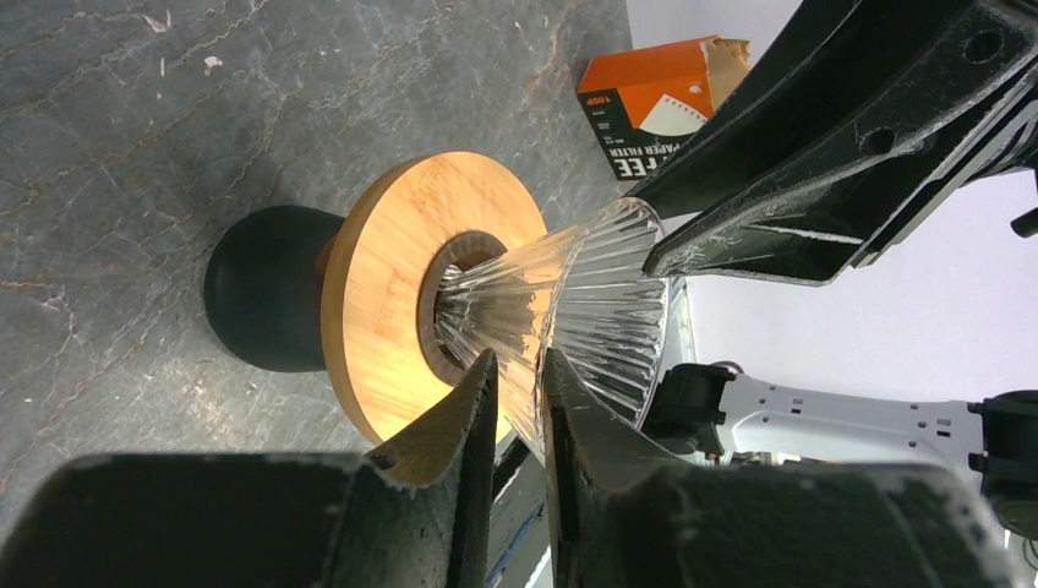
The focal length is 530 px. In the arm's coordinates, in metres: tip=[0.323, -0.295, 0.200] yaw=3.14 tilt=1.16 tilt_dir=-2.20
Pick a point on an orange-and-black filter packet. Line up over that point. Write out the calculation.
Orange-and-black filter packet: pixel (656, 99)
Going straight down, the gripper lands at: (405, 347)
Error right in the picture ≈ 0.366 m
Error up in the picture ≈ 0.189 m
Picture right, in the arm's axes = (cos(yaw), sin(yaw)) = (cos(3.14), sin(3.14)) = (-1.000, 0.002)
Picture up, in the arm's axes = (-sin(yaw), cos(yaw)) = (-0.002, -1.000)
Move = error right * picture right + error up * picture up = 0.366 * (-1.000, 0.002) + 0.189 * (-0.002, -1.000) = (-0.366, -0.188) m
Target = tip + move = (0.323, -0.295) + (-0.366, -0.188) = (-0.043, -0.483) m
Length of the move = sqrt((-0.366)^2 + (-0.188)^2) = 0.411 m
Lined up to begin with (within 0.02 m)? 0.411 >= 0.02, so no
